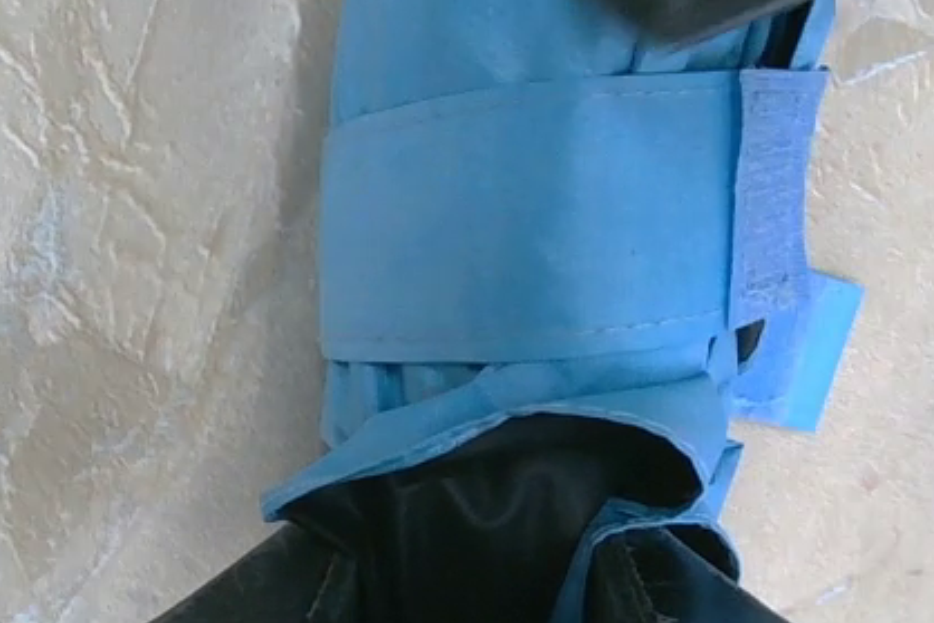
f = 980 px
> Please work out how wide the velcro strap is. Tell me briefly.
A grasp on the velcro strap requires a jaw opening of about 30 mm.
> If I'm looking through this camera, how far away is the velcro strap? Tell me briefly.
The depth of the velcro strap is 107 mm.
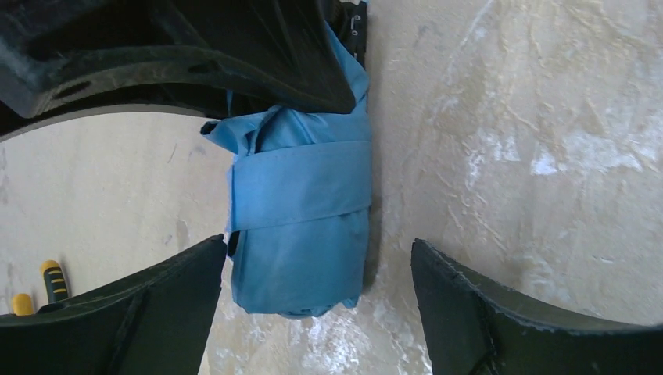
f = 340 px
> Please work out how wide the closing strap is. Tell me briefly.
A grasp on the closing strap requires a jaw opening of about 30 mm.
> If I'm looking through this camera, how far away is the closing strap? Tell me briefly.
The depth of the closing strap is 139 mm.
